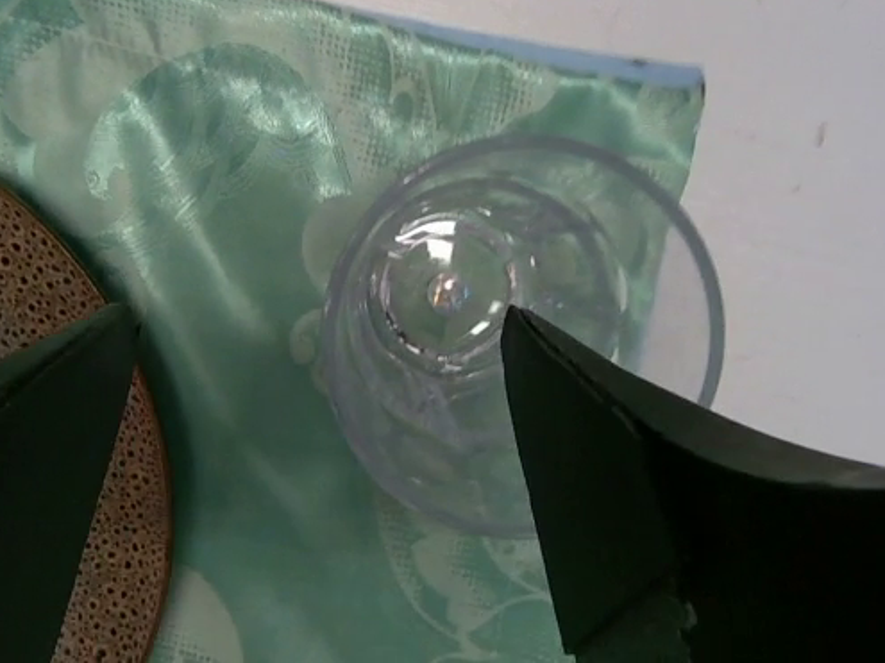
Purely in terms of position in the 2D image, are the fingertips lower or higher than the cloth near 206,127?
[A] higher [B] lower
[B]
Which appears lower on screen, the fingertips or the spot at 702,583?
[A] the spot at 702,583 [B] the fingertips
[A]
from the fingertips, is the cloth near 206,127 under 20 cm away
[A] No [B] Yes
[B]
